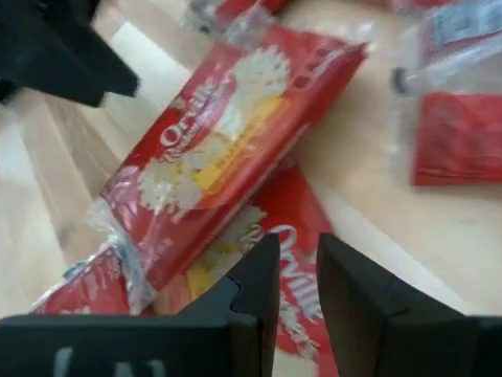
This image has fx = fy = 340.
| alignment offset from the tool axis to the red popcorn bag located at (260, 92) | left by 1.3 cm; up by 4.2 cm |
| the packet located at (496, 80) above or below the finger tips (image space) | above |
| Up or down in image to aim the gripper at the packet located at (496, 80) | up |
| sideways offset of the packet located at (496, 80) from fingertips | right by 10.0 cm |
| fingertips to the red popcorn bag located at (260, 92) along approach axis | 7.0 cm |
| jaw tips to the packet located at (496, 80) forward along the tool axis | 7.4 cm |
